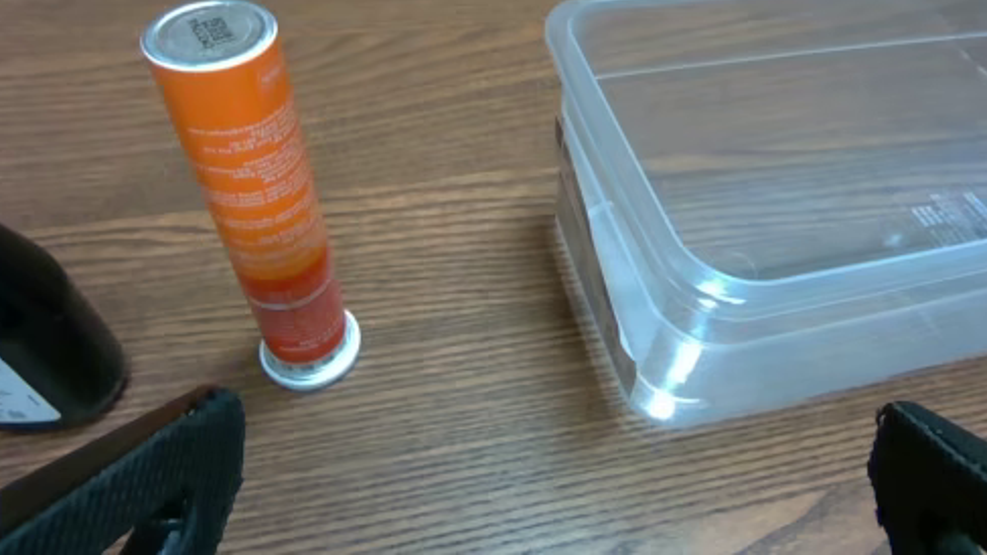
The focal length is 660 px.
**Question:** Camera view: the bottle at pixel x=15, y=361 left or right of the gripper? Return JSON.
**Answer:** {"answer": "left"}

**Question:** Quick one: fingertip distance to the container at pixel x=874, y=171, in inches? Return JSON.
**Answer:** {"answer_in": 11}

